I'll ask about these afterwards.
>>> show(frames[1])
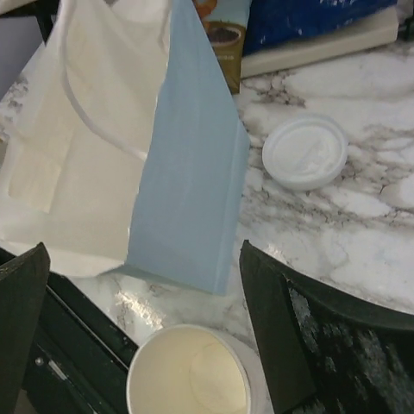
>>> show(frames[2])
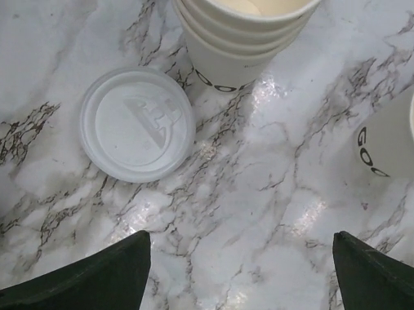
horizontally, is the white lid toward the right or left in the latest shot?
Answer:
left
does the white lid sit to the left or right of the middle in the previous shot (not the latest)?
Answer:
right
